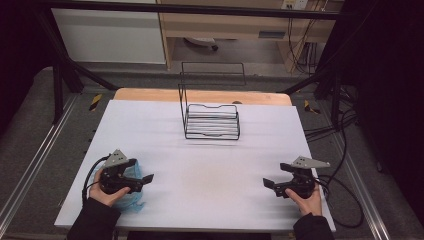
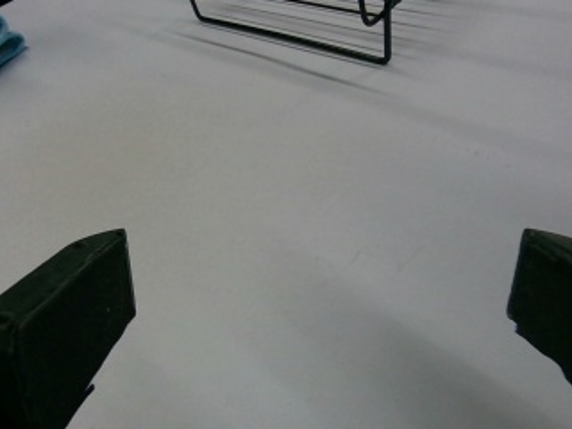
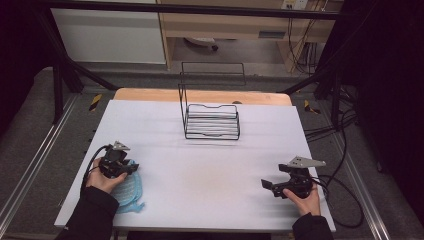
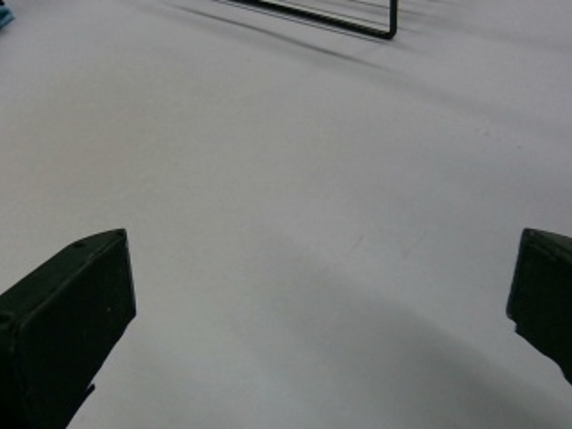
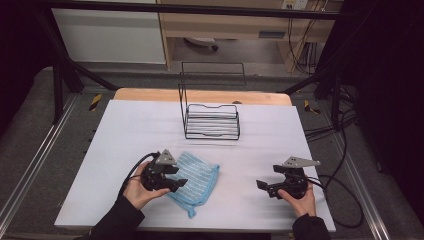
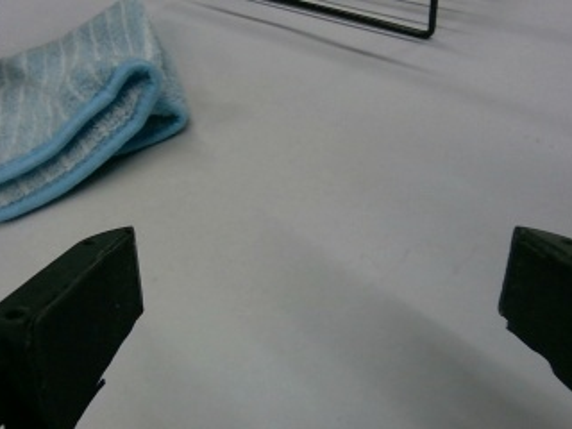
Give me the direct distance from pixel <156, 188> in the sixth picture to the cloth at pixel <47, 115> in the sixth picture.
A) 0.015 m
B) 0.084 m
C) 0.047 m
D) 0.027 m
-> B
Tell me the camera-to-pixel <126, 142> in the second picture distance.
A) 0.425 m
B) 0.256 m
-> B
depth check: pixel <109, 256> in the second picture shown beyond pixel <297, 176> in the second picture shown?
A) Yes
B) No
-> B
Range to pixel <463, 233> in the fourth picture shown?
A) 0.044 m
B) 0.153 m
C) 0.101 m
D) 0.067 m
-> B
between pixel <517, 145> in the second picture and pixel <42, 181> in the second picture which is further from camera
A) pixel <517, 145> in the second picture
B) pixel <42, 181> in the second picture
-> B
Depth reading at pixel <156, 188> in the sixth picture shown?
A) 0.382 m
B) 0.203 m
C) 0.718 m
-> B
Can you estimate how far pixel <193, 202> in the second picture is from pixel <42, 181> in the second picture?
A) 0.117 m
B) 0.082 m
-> A
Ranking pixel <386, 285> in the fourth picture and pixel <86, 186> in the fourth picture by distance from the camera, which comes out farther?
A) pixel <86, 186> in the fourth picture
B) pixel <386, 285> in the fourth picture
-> A
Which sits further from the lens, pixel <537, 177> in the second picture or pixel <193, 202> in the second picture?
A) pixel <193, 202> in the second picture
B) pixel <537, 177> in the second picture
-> A
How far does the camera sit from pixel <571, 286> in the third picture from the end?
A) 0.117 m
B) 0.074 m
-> B
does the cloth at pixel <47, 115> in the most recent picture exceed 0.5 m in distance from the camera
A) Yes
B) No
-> B
